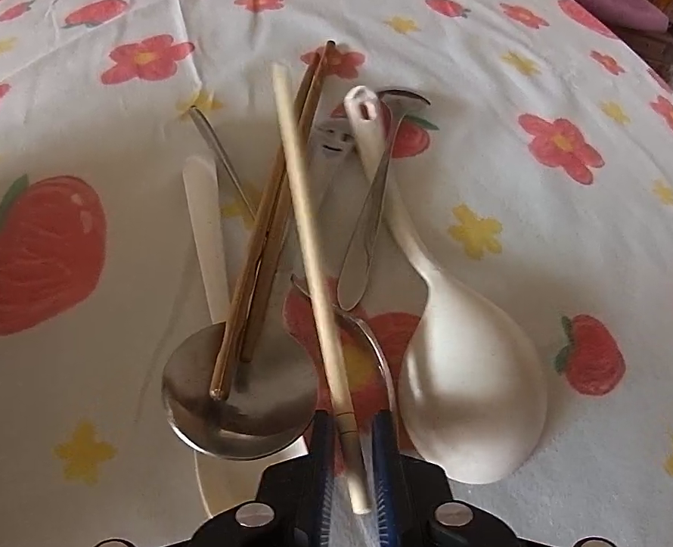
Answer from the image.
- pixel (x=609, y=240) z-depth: 20.0 cm
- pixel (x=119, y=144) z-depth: 19.7 cm
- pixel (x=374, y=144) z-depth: 20.0 cm
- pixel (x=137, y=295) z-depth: 15.7 cm
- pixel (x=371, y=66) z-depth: 24.9 cm
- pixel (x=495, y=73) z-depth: 26.7 cm
